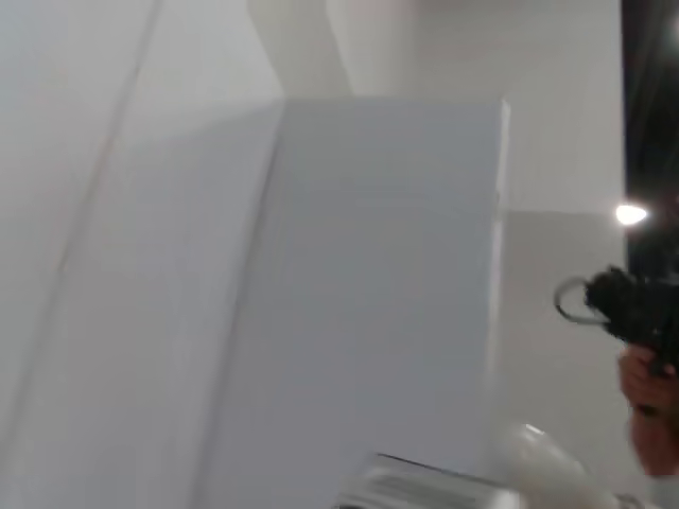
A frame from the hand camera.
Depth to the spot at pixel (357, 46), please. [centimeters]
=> roughly 178.4 cm
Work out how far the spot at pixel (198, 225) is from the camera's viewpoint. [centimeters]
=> roughly 90.2 cm
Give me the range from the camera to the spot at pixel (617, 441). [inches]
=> roughly 69.8 in
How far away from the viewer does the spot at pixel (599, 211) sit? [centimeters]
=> roughly 210.0 cm
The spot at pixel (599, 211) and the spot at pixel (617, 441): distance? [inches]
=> roughly 28.9 in
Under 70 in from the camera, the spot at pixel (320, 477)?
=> yes
